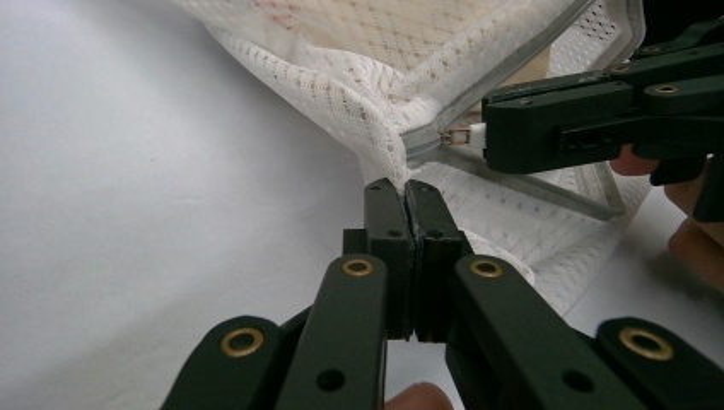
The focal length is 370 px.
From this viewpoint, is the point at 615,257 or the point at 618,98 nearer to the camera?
the point at 618,98

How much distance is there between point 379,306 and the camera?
0.203ft

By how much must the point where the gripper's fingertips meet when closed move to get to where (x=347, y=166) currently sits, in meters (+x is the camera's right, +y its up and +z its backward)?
(-0.016, 0.024, -0.054)

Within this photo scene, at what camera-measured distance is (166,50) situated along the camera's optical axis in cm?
18.0

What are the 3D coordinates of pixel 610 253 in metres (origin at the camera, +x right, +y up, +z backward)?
(0.121, -0.024, -0.178)

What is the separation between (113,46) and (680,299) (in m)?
0.29

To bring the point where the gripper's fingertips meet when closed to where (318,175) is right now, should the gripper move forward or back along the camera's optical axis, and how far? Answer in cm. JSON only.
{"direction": "forward", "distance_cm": 4.6}

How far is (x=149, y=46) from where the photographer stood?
0.18 metres

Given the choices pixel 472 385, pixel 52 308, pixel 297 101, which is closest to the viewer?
pixel 472 385

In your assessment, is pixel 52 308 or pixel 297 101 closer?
pixel 52 308

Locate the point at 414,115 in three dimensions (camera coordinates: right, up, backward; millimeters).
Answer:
(19, 32, -132)

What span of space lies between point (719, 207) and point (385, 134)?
0.359 feet

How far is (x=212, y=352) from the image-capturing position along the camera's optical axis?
55 mm

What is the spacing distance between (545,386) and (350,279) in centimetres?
3.5

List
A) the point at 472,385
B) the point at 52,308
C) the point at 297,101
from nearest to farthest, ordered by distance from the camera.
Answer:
the point at 472,385, the point at 52,308, the point at 297,101

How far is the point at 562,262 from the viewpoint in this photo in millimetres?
162

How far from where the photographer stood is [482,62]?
146 millimetres

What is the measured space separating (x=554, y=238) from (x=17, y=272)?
0.638ft

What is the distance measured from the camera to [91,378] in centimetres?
9.2

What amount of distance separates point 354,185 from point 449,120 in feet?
0.16

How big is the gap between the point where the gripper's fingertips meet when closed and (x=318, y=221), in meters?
0.04

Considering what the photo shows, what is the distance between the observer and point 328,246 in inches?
5.40

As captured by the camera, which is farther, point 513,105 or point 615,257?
point 615,257

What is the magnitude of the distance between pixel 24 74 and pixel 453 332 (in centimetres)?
18.5

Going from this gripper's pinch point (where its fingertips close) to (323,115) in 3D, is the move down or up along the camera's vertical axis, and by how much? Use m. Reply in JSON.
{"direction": "up", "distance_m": 0.038}

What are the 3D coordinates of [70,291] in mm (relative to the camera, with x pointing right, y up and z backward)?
(-82, -25, -104)

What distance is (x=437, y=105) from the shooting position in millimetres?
146
